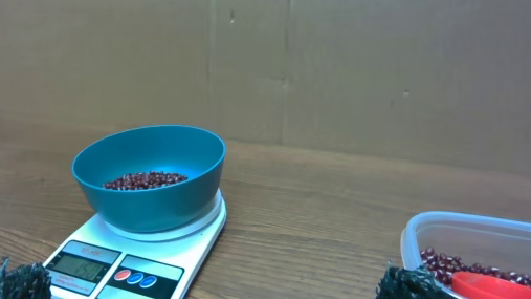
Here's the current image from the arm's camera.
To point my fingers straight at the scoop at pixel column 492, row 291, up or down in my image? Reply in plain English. In the gripper's camera frame, the direction toward the scoop at pixel column 492, row 291 is down.
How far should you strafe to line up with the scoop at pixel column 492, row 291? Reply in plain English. The lateral move that lines the hand up with the scoop at pixel column 492, row 291 is 19.3 cm right.
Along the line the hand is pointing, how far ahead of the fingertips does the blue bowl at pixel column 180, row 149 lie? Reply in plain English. The forward offset of the blue bowl from the gripper's fingertips along the gripper's pointing direction is 34.5 cm.
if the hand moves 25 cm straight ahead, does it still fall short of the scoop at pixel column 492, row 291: No
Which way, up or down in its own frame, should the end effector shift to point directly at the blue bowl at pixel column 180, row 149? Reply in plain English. In the gripper's own frame, the vertical direction toward the blue bowl at pixel column 180, row 149 is down.
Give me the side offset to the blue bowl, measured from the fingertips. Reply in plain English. Laterally, the blue bowl lies away from the gripper tips by 5.0 cm left.
